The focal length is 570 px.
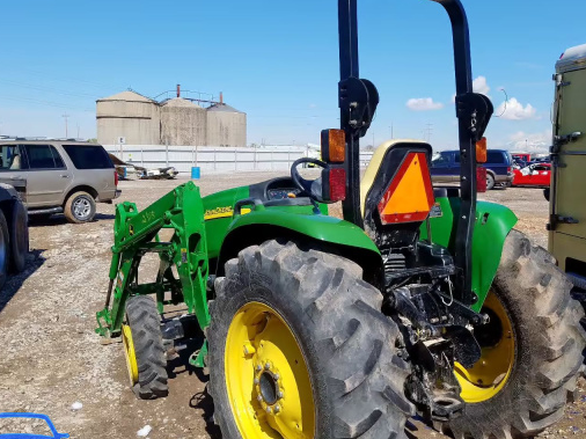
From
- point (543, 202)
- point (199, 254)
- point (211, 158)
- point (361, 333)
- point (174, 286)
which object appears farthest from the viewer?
point (211, 158)

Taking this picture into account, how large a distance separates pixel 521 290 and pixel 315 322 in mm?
1414

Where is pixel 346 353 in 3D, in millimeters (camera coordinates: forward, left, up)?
(2280, -219, -546)

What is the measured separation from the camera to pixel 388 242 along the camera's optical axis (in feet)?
10.3

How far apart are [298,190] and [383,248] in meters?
1.30

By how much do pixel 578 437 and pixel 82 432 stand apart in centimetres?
328

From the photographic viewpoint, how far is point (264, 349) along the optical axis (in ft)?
9.70

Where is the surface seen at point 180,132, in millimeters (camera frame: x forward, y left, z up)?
(51259, 10106, 7767)

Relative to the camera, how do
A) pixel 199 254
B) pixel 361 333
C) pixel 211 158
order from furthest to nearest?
pixel 211 158 → pixel 199 254 → pixel 361 333

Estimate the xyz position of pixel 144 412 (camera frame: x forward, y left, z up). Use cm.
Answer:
(400, 105, -137)

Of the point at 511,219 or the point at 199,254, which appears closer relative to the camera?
the point at 511,219

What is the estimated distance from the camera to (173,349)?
4139 mm

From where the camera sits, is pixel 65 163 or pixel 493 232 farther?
pixel 65 163

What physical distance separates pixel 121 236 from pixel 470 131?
307 centimetres

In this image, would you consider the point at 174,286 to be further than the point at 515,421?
Yes

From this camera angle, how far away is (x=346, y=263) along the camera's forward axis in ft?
8.41

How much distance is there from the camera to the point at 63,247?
431 inches

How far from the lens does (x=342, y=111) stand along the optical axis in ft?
8.96

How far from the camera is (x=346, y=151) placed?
109 inches

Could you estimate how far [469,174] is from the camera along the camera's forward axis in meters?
3.11

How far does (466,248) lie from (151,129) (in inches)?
1946

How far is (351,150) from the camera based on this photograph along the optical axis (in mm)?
2746

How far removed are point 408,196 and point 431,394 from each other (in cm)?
105
